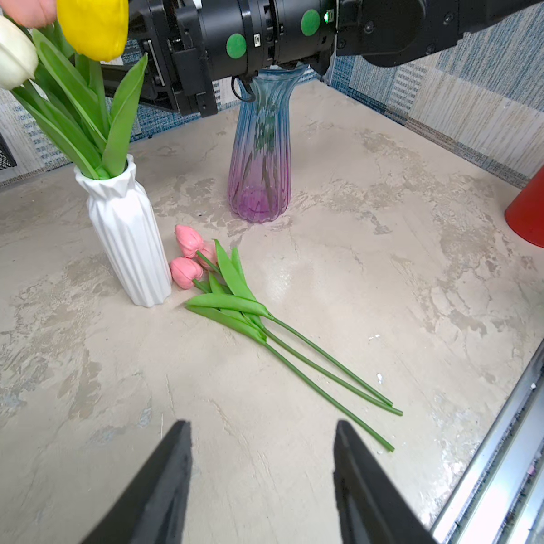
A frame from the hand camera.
- Align with the white vase: left or right? Reply in plain English.
- I'm going with left.
- How far does the yellow tulip at (93, 21) sit to either side of the jaws? Reply in plain English.
- Approximately 9 cm left.
- Would the hand remain short of the yellow tulip at (93, 21) following a 9 cm forward move along its axis? Reply YES or NO.
- YES
- In this image, is the stem at (274, 352) less than 70 cm from the tips of the fingers? Reply YES or NO.
- YES
